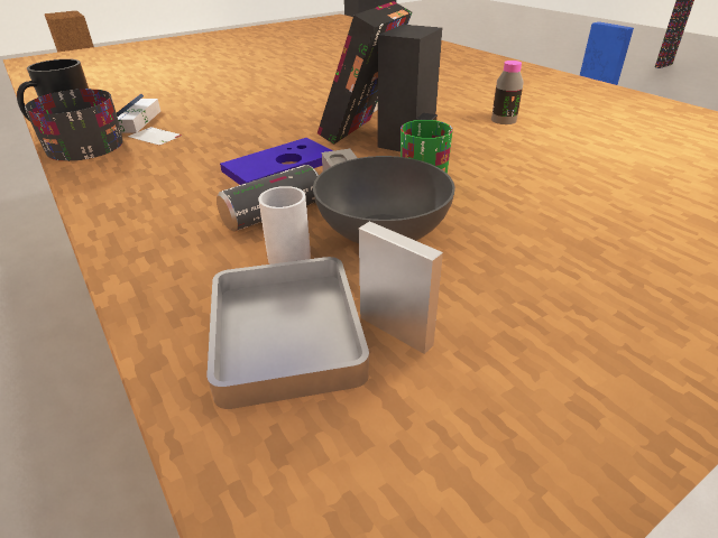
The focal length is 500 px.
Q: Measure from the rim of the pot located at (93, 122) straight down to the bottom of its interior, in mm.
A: about 78 millimeters
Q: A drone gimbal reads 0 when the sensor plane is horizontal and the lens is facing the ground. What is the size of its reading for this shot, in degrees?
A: about 54°
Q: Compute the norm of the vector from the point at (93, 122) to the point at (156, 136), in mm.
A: about 117 millimeters
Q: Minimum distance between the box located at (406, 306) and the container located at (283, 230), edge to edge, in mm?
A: about 110 millimeters
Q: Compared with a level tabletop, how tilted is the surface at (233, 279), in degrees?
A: about 90°
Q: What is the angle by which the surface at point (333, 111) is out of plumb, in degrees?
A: about 0°
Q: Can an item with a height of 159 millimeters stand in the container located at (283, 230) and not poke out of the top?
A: no
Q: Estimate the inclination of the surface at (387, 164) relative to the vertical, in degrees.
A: about 10°
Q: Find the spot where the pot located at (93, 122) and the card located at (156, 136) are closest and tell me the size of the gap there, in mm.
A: about 11 millimeters
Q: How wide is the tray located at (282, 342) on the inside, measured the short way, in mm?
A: about 125 millimeters
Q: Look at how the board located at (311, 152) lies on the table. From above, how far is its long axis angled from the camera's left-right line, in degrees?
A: about 39°
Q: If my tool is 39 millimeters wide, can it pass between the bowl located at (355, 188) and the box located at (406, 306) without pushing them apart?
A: yes
